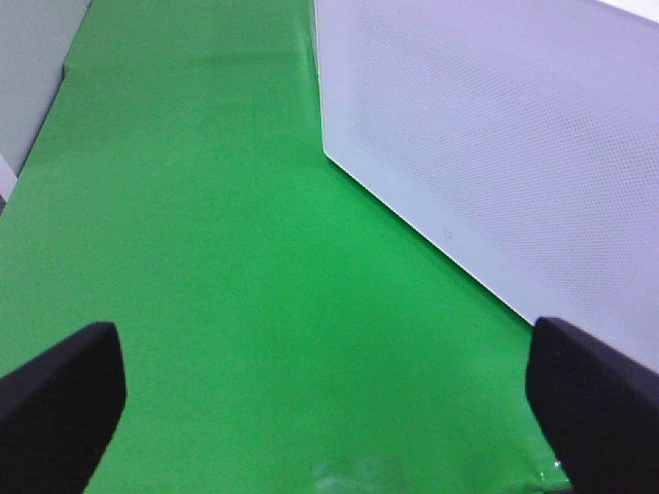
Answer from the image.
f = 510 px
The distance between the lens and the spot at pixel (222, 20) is 0.76 m.
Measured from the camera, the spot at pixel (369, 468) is 0.34 m away.
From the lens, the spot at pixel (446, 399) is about 0.37 m away.
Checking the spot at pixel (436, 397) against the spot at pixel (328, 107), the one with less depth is the spot at pixel (436, 397).
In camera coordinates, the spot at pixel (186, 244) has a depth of 0.48 m.
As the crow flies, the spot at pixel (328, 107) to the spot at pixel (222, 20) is 0.37 m.
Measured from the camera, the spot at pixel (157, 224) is 0.50 m away.
